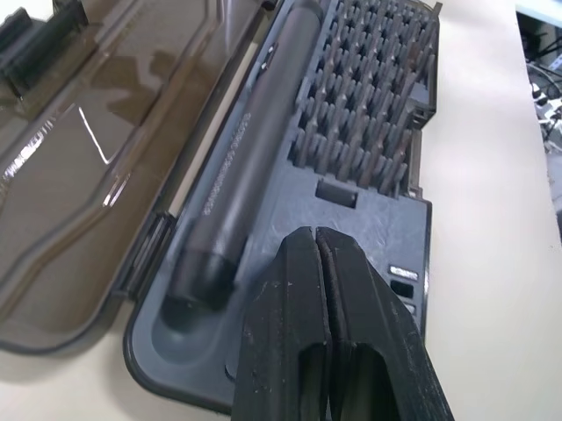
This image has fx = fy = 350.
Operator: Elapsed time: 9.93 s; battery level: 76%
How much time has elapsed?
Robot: The elapsed time is 9.93 s.
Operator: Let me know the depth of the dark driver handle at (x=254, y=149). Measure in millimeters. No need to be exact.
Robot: 111
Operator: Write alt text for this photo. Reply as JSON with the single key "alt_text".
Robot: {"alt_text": "A robot gripper above an open case holding a dark pen-shaped tool and rows of small bits, on a pale table."}
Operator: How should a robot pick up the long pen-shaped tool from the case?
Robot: Grip across its barrel, lift gently
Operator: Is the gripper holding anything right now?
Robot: No, its jaws look closed with nothing between them.
